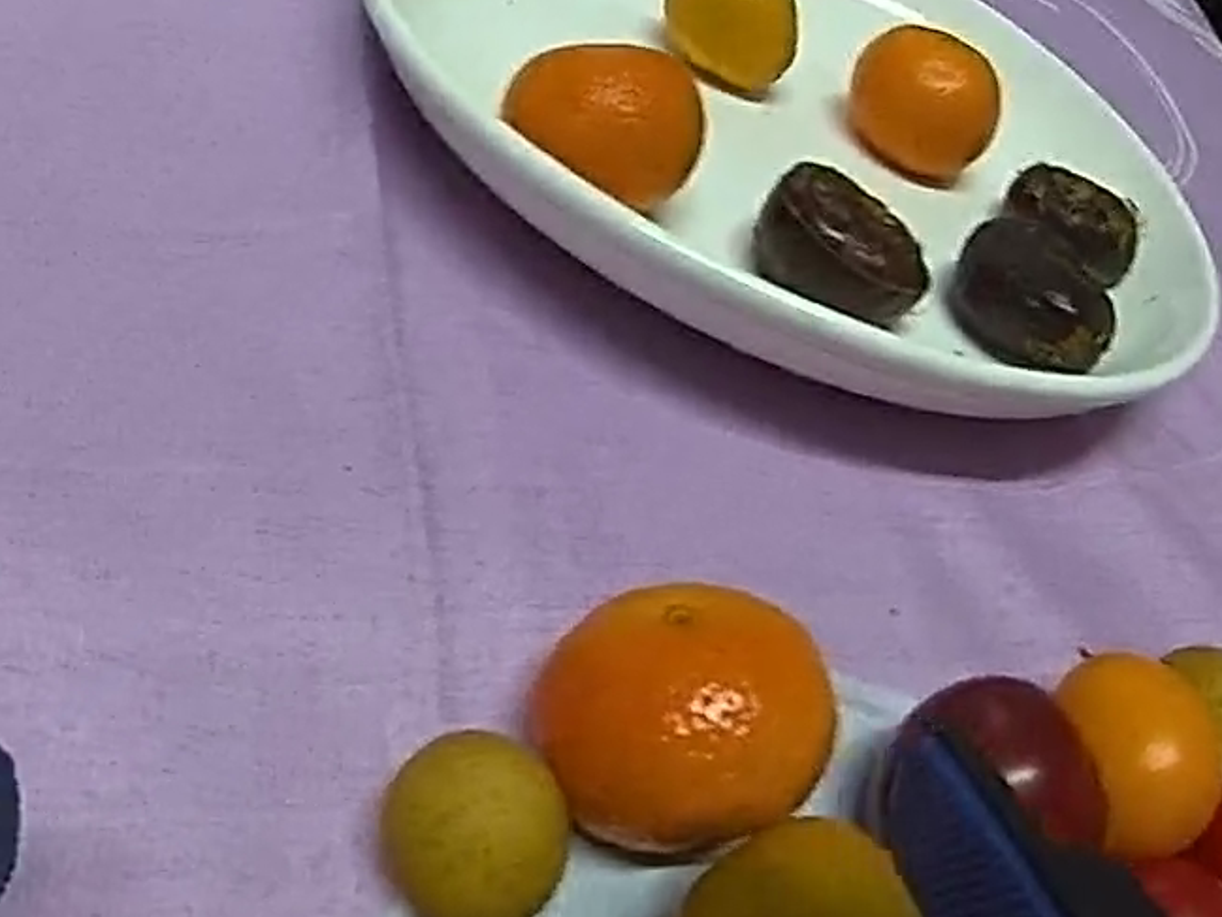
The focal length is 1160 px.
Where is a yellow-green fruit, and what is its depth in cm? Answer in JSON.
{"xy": [475, 812], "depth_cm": 14.0}
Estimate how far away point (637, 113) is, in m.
0.230
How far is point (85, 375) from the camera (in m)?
0.195
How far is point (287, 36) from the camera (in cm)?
28.2
